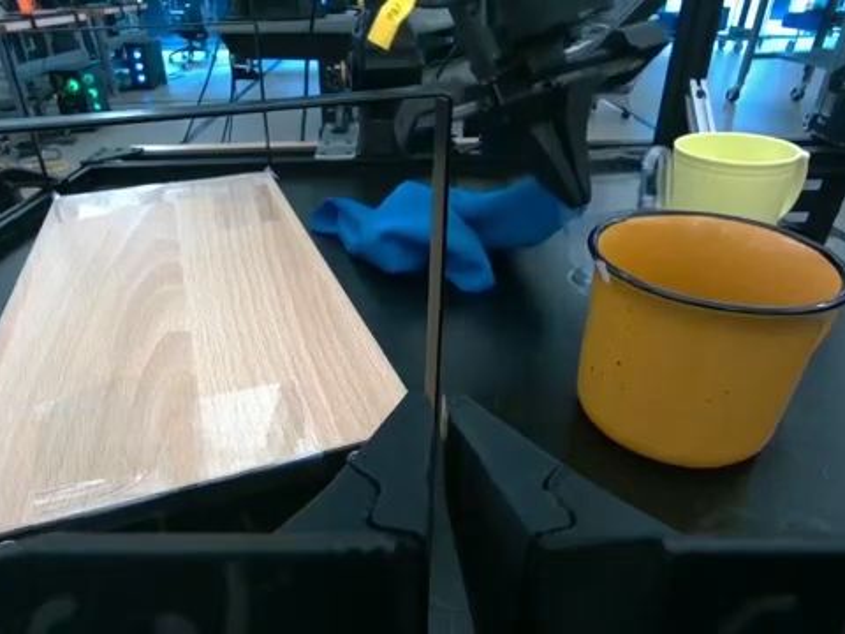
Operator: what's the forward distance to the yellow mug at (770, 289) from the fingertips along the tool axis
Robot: 18 cm ahead.
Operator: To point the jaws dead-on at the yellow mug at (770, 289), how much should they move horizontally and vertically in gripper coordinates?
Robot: Shift 18 cm to the right and 3 cm down.
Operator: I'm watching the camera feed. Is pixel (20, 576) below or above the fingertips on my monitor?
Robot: Pixel (20, 576) appears below the fingertips in the picture.
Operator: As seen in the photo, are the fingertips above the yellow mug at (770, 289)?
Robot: No.
